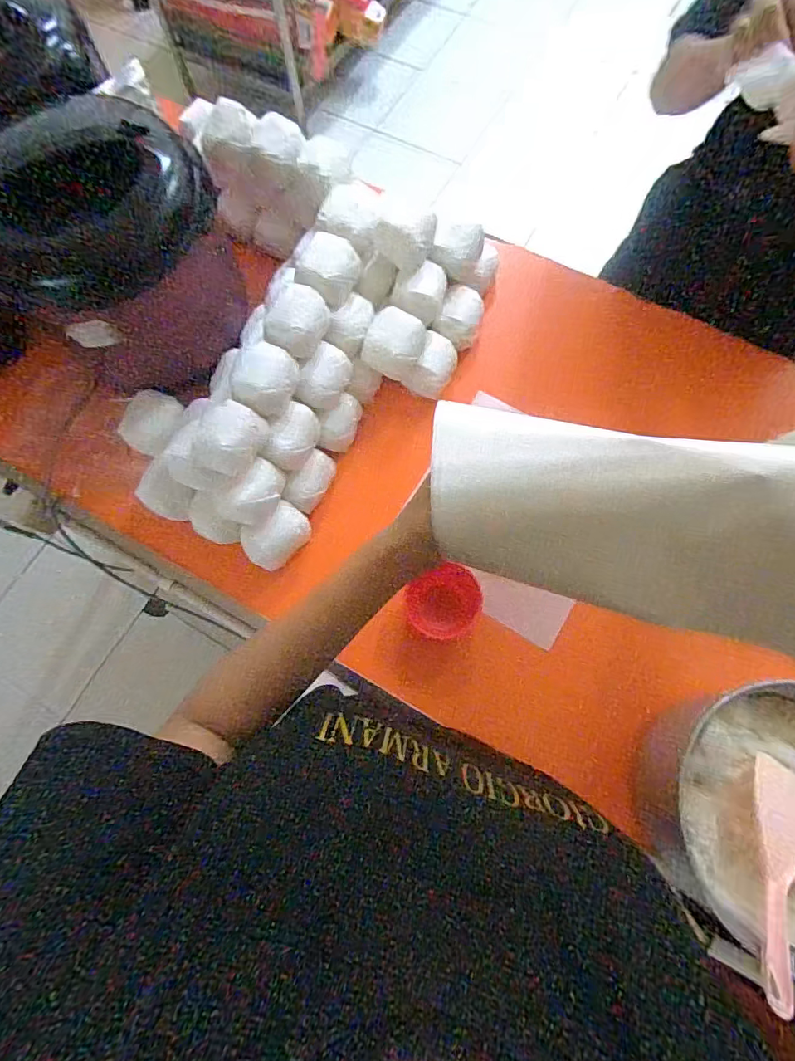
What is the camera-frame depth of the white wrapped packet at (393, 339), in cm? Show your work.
Opposite edges: (409, 314), (378, 374)
Actual size parallel to the image plane ~ 9.0 cm
Apparent size = sqrt((409 - 378)**2 + (374 - 314)**2) = 68 px
Focal length ~ 490 px
Distance = focal length * actual size / apparent size = 490 * 9.0 / 68 = 64.9 cm
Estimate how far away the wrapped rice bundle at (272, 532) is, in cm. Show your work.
Opposite edges: (248, 559), (306, 516)
Actual size parallel to the image plane ~ 9.2 cm
Apparent size = sqrt((306 - 248)**2 + (559 - 516)**2) = 72 px
Distance = focal length * actual size / apparent size = 490 * 9.2 / 72 = 62.6 cm
